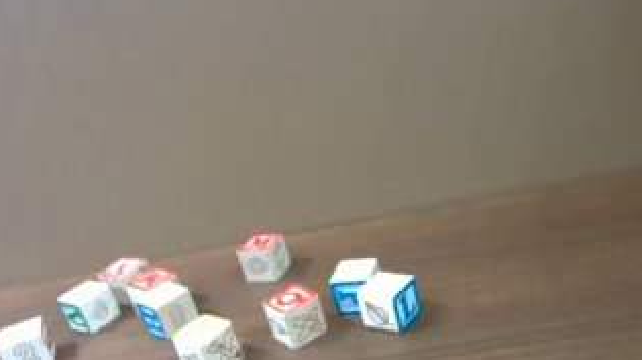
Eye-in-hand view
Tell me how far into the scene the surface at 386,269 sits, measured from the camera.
21.1 inches

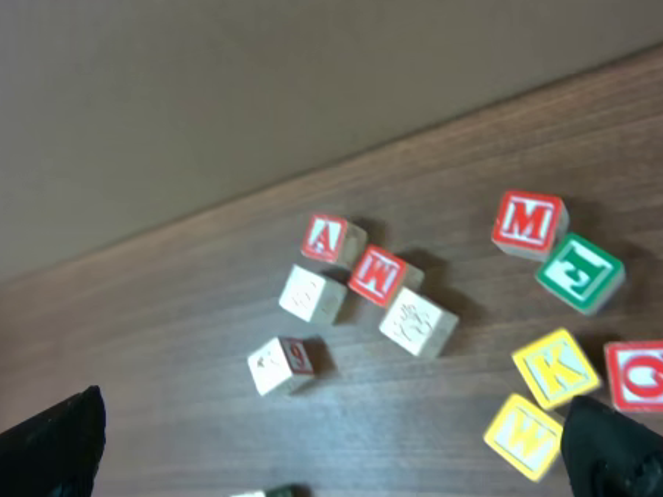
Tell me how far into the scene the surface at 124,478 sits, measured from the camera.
16.3 inches

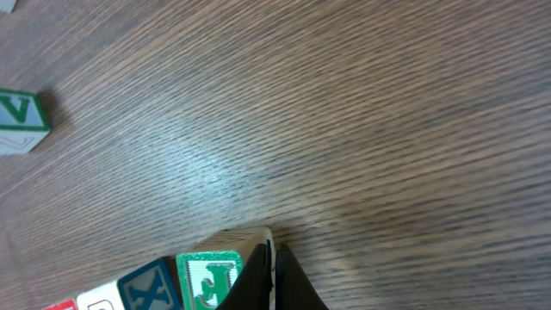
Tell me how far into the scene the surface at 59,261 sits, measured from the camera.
7.2 inches

